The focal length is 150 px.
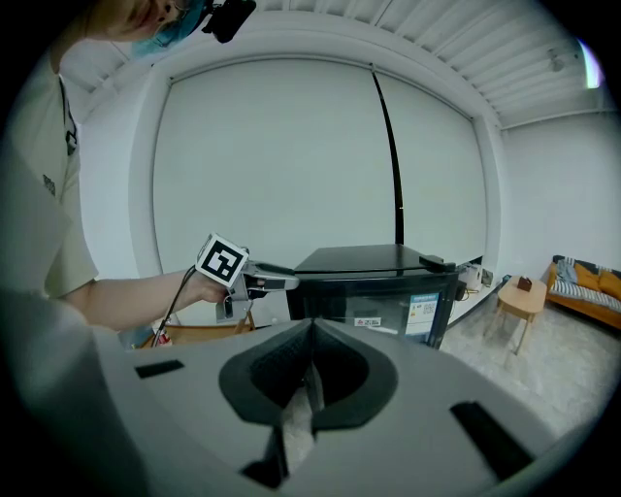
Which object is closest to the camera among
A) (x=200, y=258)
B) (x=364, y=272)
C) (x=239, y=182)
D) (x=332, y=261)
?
(x=200, y=258)

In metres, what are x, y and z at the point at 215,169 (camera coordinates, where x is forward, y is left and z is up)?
(0.756, 0.609, 0.497)

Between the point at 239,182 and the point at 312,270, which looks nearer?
the point at 312,270

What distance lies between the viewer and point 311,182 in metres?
0.880

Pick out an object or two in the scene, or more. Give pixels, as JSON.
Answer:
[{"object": "fridge", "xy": [388, 264]}]

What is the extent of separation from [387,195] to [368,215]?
23.4 centimetres

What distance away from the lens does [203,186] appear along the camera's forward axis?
29.86 inches

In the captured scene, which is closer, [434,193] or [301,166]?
[301,166]

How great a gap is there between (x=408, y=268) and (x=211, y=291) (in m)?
0.422

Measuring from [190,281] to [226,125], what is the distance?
105.8 cm

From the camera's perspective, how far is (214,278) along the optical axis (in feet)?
0.689

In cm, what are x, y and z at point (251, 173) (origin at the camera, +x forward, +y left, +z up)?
(80.4, 37.5, 46.2)

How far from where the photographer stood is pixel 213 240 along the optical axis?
0.208 metres

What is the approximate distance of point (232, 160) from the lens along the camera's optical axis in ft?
2.516

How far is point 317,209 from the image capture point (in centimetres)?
91.6

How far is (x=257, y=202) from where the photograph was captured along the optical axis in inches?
33.11

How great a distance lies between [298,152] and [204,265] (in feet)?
2.947

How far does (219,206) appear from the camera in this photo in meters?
0.800
